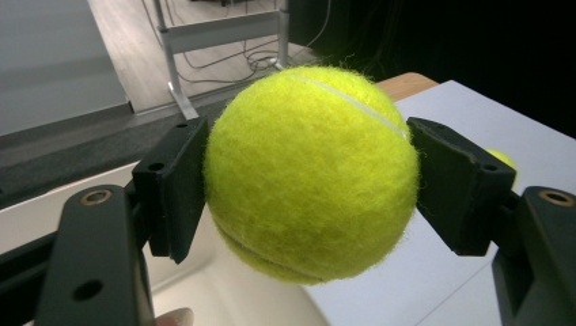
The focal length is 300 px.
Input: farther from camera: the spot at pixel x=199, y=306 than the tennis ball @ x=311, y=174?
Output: Yep
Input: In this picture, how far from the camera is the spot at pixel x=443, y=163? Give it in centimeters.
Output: It's about 8 cm away.
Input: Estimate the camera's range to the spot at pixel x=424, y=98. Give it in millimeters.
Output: The depth is 602 mm.
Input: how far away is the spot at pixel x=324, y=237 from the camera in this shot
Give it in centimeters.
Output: Close to 7 cm.
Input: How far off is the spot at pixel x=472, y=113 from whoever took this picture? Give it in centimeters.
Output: About 57 cm.
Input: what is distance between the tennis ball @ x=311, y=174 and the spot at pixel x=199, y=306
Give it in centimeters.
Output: They're about 27 cm apart.
